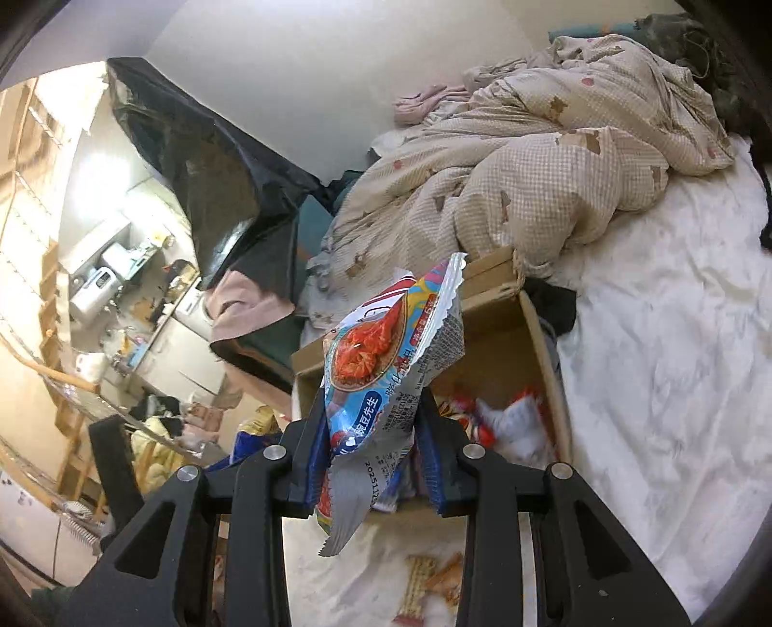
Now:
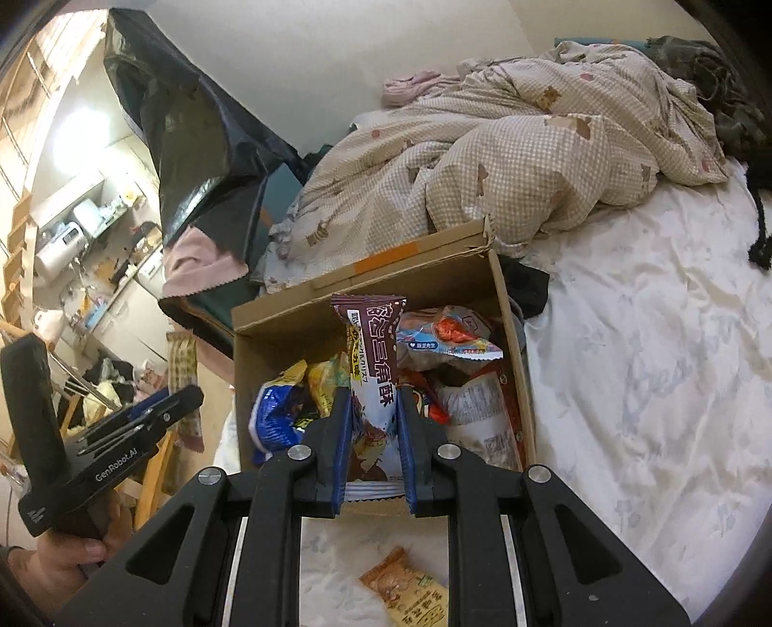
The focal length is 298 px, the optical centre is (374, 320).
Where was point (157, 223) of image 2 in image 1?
[190, 261]
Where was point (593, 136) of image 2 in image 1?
[603, 149]
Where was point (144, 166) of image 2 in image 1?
[168, 206]
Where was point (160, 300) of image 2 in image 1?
[211, 343]
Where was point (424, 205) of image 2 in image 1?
[455, 234]
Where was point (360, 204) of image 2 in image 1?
[393, 236]
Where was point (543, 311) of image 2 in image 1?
[573, 328]
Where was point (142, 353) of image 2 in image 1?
[187, 388]
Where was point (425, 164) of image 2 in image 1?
[450, 192]
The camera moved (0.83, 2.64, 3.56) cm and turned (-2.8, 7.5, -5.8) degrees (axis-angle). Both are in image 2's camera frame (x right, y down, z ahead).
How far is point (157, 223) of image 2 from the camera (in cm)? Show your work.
Match in image 1: (190, 261)
Lens distortion: too large to triangulate
Depth ≈ 234.5 cm
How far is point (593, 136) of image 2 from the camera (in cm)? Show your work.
Match in image 1: (603, 149)
Lens distortion: too large to triangulate
Depth ≈ 23.7 cm
